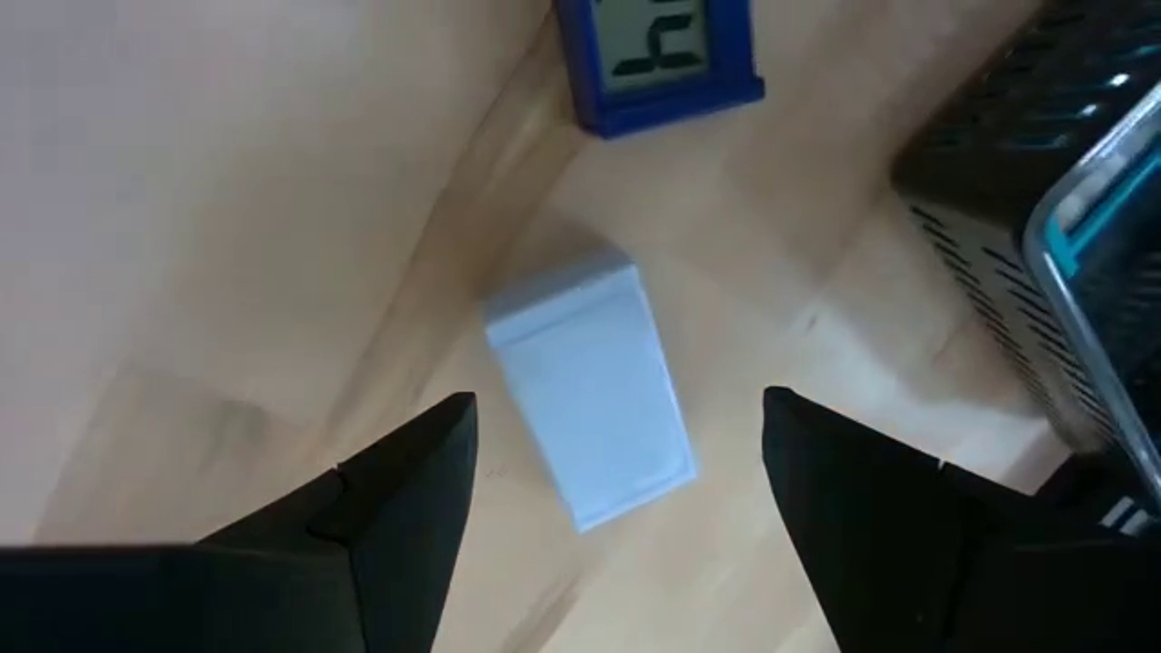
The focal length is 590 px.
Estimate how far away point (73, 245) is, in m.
0.11
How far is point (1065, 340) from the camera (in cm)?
11.7
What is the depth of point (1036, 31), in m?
0.14
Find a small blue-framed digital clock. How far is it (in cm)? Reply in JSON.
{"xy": [659, 53], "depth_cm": 11.1}
